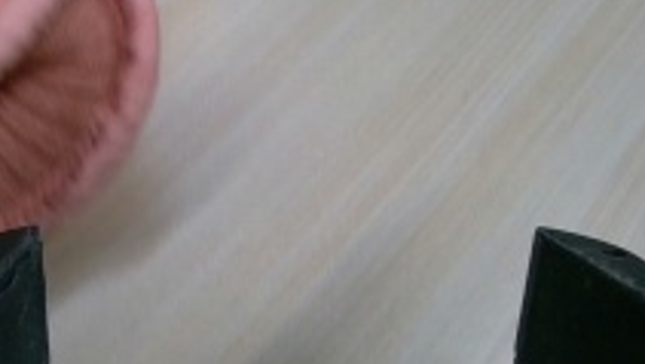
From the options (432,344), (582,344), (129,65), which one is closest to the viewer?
(582,344)

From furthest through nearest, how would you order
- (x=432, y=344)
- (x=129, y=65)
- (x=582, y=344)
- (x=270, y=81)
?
(x=270, y=81)
(x=432, y=344)
(x=129, y=65)
(x=582, y=344)

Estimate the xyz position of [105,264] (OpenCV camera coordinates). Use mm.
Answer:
(-49, 18, 143)

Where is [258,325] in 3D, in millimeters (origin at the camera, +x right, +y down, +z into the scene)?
(-15, 32, 145)

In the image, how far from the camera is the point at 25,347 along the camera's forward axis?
0.272 ft

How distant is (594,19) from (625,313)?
14.7cm

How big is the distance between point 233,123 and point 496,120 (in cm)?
7.0

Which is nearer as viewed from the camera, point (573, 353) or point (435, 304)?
point (573, 353)

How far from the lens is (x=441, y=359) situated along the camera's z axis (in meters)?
0.15

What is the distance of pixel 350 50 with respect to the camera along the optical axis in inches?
7.27

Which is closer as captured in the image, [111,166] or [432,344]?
[111,166]

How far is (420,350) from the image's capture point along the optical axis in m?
0.15

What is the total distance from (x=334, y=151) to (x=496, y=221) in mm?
43

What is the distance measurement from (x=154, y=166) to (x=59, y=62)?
4.0cm

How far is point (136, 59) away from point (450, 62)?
0.10 m

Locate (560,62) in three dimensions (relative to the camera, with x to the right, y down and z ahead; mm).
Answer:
(65, -33, 199)

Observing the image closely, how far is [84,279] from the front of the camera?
0.461ft

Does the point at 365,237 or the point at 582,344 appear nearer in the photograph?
the point at 582,344

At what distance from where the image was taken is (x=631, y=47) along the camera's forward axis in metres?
0.21

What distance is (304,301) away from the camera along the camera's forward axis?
0.15 meters

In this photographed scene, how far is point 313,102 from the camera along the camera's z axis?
175 millimetres

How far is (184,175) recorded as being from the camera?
0.16 meters
